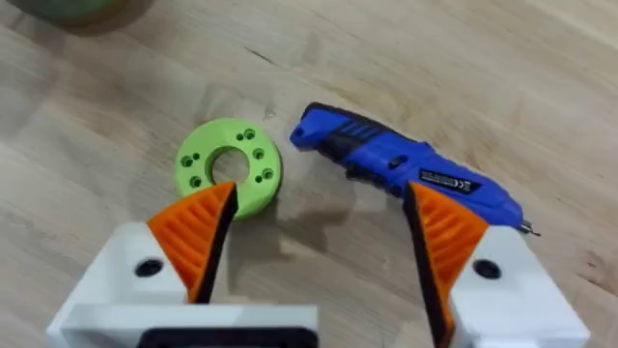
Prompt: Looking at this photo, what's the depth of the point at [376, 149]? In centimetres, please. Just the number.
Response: 26.8

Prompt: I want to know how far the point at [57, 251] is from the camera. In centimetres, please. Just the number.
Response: 28.8

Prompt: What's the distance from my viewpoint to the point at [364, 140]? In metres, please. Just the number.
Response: 0.270

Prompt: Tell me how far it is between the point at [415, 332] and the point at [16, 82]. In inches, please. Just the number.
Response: 16.0

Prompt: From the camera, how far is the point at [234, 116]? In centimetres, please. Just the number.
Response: 31.3

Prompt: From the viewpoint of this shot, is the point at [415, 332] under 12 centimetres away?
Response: nope

